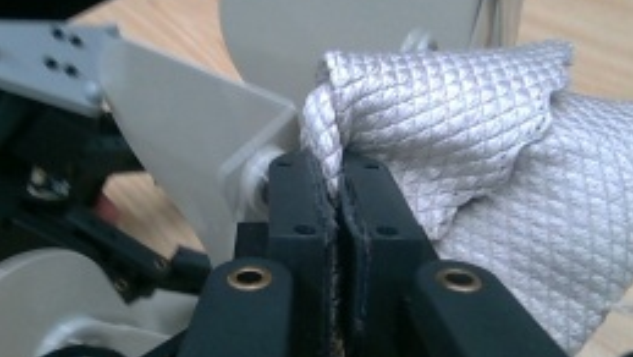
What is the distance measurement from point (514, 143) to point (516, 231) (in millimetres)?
19

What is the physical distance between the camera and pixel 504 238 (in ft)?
0.385

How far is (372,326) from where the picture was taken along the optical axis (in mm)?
81

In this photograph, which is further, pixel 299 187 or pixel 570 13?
pixel 570 13

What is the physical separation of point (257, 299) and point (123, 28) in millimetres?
450

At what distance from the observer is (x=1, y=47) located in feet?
0.563

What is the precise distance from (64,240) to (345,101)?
0.148 meters

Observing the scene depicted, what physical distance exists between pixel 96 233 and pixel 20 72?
7.1cm

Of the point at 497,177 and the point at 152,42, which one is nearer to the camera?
the point at 497,177

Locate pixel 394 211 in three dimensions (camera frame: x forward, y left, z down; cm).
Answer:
(8.6, -1.2, 0.5)

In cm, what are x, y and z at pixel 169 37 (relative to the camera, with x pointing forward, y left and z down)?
(43.9, 12.4, -11.8)

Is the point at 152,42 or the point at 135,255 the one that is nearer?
the point at 135,255

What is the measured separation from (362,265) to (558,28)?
35.9 centimetres

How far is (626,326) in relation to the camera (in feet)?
0.755

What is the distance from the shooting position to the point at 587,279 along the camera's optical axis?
11.3 cm

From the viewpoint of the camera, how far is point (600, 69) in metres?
0.344

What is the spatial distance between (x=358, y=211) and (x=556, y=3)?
378mm

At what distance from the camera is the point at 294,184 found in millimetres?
94

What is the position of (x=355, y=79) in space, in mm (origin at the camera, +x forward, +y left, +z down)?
(109, -8, -20)

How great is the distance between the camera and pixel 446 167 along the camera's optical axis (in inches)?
4.51

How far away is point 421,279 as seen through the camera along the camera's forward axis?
7.2 cm

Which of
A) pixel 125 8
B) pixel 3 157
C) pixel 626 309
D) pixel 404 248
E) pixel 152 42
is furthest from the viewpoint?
pixel 125 8

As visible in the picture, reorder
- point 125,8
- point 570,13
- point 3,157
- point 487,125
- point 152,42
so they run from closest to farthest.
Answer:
point 487,125
point 3,157
point 570,13
point 152,42
point 125,8
